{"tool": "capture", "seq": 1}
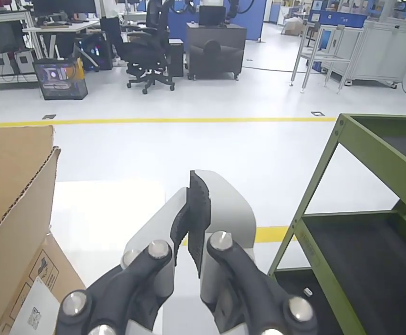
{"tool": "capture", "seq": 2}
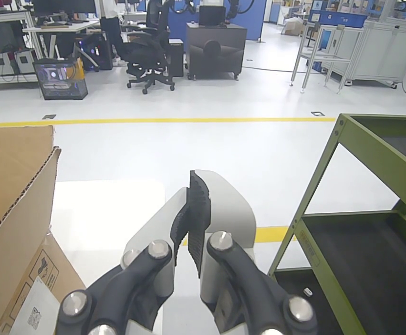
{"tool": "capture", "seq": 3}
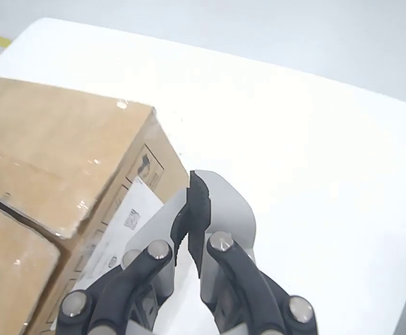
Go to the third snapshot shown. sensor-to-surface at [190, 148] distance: 36 centimeters
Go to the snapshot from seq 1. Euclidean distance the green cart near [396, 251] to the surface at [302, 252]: 54 centimeters
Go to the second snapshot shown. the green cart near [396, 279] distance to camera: 58 centimeters
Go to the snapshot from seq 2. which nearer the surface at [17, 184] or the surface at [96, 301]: the surface at [96, 301]
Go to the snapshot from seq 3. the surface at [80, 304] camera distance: 7 centimeters
